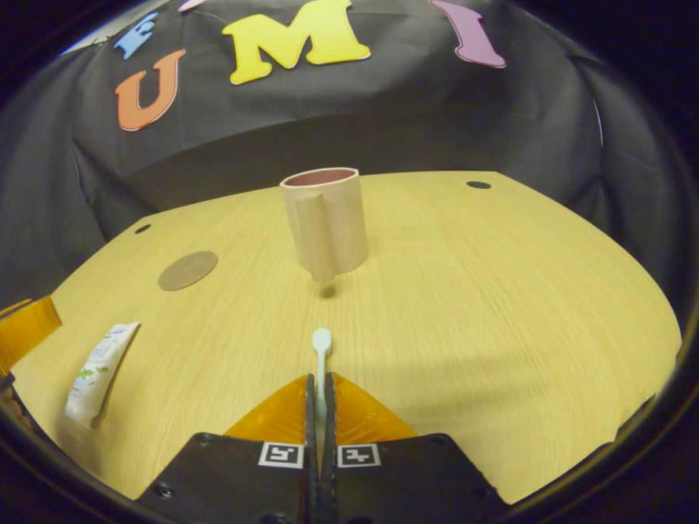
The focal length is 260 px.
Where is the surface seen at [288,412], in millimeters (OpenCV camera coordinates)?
(-27, 79, 94)

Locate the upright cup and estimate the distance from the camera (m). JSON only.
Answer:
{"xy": [326, 220], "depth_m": 0.203}

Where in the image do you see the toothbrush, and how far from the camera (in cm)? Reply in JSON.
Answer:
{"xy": [322, 357], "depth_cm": 16.0}

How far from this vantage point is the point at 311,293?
0.775 ft

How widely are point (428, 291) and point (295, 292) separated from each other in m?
0.128

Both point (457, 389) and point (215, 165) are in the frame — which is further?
point (215, 165)

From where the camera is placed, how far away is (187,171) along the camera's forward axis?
0.534 meters

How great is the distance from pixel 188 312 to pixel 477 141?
71.2 cm

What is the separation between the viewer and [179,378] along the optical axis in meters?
0.151

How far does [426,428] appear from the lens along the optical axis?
0.114 metres

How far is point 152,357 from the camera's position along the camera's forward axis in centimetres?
16.8

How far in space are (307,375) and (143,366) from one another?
0.176 metres

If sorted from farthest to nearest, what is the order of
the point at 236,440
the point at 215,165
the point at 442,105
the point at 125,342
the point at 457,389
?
the point at 215,165, the point at 442,105, the point at 125,342, the point at 457,389, the point at 236,440

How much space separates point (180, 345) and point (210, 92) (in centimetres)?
64.4

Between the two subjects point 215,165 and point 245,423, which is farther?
point 215,165

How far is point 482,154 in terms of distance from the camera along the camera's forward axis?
0.535m

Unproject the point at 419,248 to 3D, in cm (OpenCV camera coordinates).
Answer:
(8.3, -1.8, 28.7)

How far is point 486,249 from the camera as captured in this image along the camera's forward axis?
0.269 metres

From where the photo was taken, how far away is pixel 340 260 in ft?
0.832
